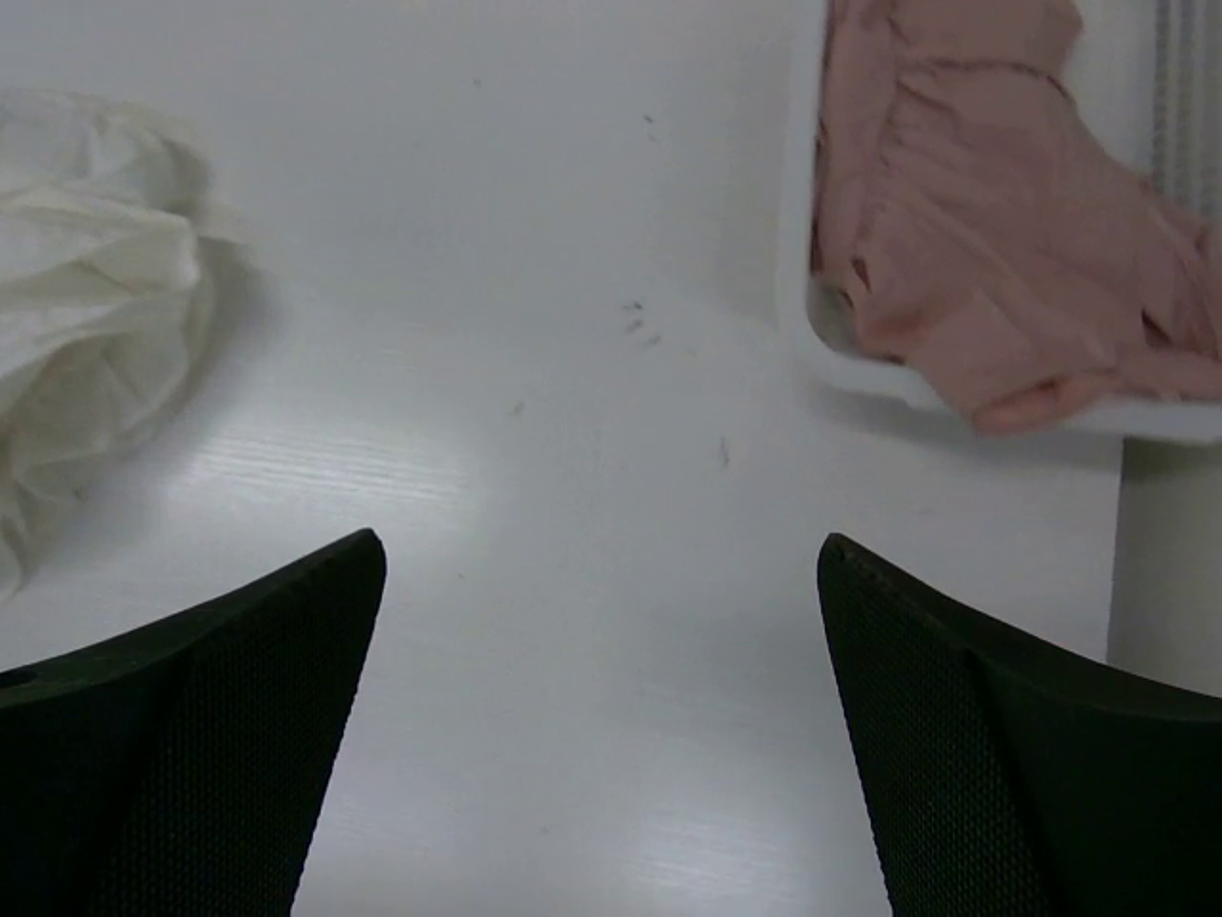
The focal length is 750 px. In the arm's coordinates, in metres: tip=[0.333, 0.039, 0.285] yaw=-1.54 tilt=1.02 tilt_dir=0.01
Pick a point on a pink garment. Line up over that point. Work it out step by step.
Pink garment: at (1003, 258)
Where the gripper would land: (604, 560)
Gap right in the picture ≈ 0.196 m
Gap up in the picture ≈ 0.148 m
Picture right, in the arm's axes = (cos(yaw), sin(yaw)) = (cos(-1.54), sin(-1.54)) = (0.031, -1.000)
Picture up, in the arm's axes = (-sin(yaw), cos(yaw)) = (1.000, 0.031)
Move = gap right × picture right + gap up × picture up = 0.196 × (0.031, -1.000) + 0.148 × (1.000, 0.031) = (0.154, -0.191) m
Goal = tip + move = (0.333, 0.039) + (0.154, -0.191) = (0.487, -0.152) m
Distance to move = √(0.154² + (-0.191)²) = 0.245 m
Already lined up (within 0.02 m)? 0.245 ≥ 0.02, so no
